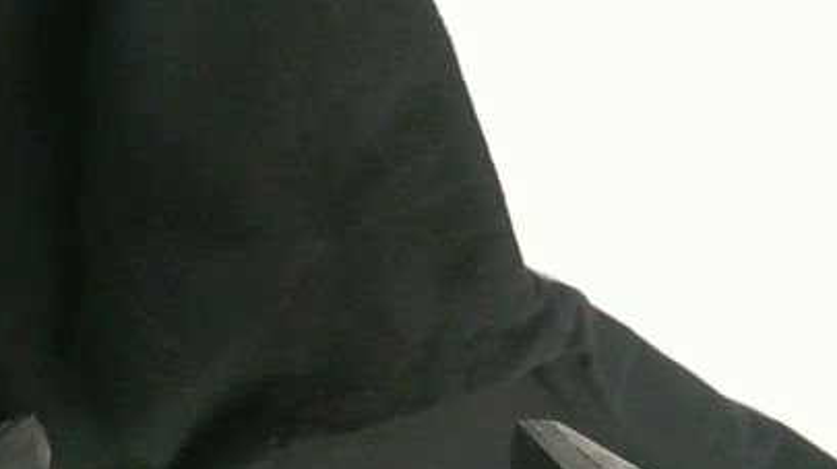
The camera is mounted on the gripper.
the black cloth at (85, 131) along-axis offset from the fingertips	28 millimeters.
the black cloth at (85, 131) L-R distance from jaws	31 millimeters left.
